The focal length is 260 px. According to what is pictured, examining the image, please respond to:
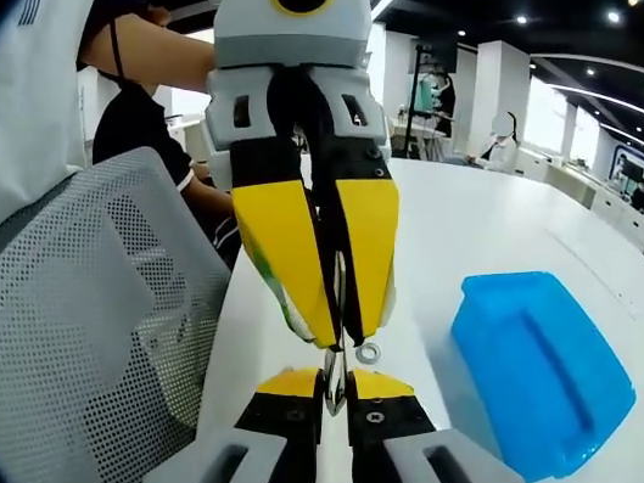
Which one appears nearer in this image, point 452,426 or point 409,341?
point 452,426

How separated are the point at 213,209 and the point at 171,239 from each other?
0.572 m

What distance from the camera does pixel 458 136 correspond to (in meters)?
3.834

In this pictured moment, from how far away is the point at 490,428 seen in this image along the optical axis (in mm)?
112

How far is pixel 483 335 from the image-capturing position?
0.144 meters

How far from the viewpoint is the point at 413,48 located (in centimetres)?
154.8

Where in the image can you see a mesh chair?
(80, 321)

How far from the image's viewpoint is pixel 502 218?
416 millimetres

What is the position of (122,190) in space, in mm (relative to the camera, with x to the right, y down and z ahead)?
(-170, -45, 167)

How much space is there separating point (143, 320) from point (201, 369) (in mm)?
69

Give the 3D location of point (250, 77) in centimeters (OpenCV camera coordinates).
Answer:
(-3.5, -7.7, 9.9)

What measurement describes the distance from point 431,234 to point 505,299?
0.562 feet

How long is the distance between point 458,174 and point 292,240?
762 millimetres

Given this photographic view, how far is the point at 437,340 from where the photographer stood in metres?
0.187

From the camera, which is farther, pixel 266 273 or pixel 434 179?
pixel 434 179

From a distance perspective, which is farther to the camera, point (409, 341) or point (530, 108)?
point (530, 108)

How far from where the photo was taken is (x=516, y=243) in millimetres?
332

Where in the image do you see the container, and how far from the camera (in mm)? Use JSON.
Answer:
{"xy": [543, 370], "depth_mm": 139}

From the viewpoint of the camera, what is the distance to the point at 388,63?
322.9 cm
